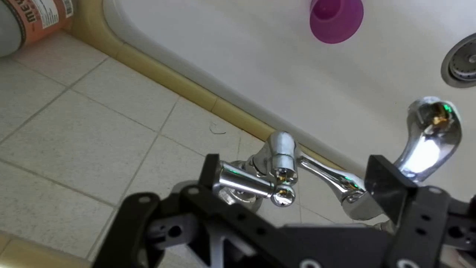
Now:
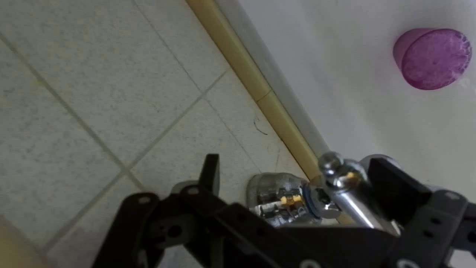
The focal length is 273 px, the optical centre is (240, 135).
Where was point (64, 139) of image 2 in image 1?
[77, 206]
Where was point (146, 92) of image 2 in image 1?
[116, 155]
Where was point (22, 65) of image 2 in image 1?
[42, 179]
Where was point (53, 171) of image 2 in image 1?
[77, 223]
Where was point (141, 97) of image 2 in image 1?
[113, 160]
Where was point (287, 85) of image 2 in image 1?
[228, 88]
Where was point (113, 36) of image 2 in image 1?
[83, 131]
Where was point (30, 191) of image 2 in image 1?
[71, 237]
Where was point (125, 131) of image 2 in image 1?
[110, 185]
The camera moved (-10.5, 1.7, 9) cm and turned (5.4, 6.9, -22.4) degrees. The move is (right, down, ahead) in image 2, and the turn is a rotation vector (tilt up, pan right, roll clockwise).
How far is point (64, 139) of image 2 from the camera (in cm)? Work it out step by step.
In image 1: (77, 206)
Lens distortion: small
Without the rotation = (77, 206) rotated by (-5.4, -6.9, 22.4) degrees = (3, 159)
Disparity in x = 3 − 64 = -61 px
Pixels from centre = 3 − 240 = -237 px
Depth = (focal length × move right − pixels from centre × move ahead) ÷ disparity = (273 × (-10.5) − (-237) × 9) ÷ (-61) = (-2866.5 − (-2133)) ÷ (-61) = -733.5 ÷ (-61) = 12.0 cm
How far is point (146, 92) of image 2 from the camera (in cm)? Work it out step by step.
In image 1: (116, 155)
Lens distortion: small
Without the rotation = (116, 155) rotated by (-5.4, -6.9, 22.4) degrees = (71, 124)
Disparity in x = 71 − 146 = -75 px
Pixels from centre = 71 − 240 = -169 px
Depth = (focal length × move right − pixels from centre × move ahead) ÷ disparity = (273 × (-10.5) − (-169) × 9) ÷ (-75) = (-2866.5 − (-1521)) ÷ (-75) = -1345.5 ÷ (-75) = 17.9 cm
